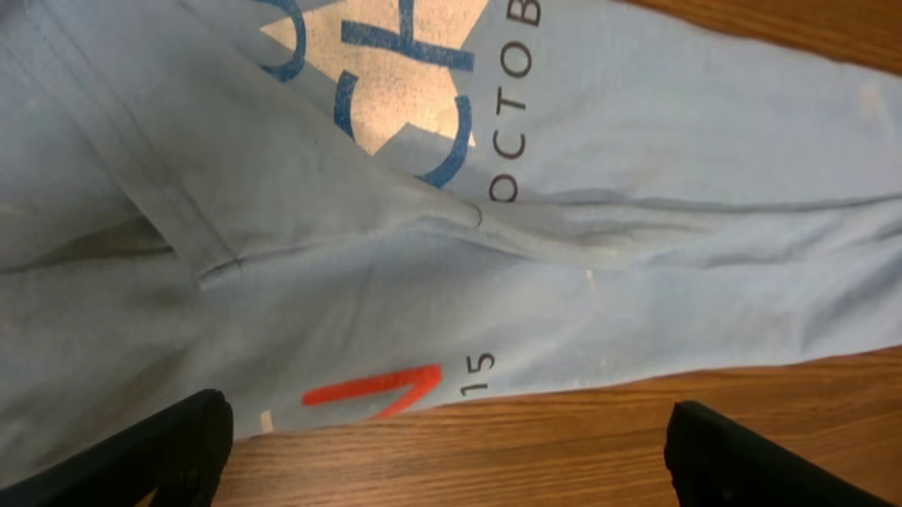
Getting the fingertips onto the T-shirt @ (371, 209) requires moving 1.2 in to the left, 0.4 in up and 3.8 in forward.
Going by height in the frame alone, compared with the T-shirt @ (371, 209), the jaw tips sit lower.
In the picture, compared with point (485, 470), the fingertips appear higher.
